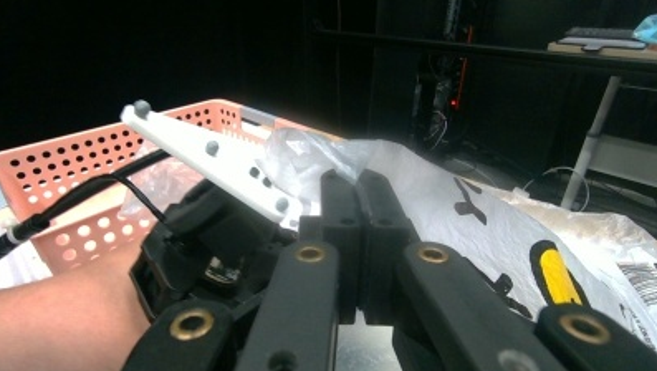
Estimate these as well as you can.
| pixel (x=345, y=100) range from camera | 1.52 metres. |
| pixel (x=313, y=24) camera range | 1.37 metres. |
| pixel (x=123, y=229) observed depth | 0.30 metres. |
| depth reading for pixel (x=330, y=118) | 1.58 metres. |
